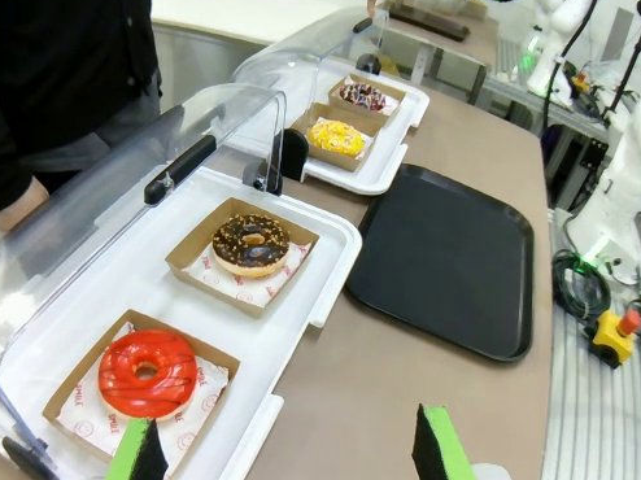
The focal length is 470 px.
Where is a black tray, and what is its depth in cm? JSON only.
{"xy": [445, 260], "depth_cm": 62.3}
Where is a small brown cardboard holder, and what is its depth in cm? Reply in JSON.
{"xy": [188, 249], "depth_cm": 54.7}
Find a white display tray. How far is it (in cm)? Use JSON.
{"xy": [129, 278], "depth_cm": 53.3}
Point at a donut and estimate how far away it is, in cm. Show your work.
Pixel: (155, 350)
Edge pixels: (99, 374), (196, 374)
Apparent span = 196 − 99 = 97 px
Physical span ≈ 9.1 cm
Distance = focal length × physical span / apparent span = 470 × 9.1 / 97 = 44.1 cm
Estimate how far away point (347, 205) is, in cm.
67.5
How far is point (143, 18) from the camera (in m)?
0.657
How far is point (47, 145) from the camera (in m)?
0.641
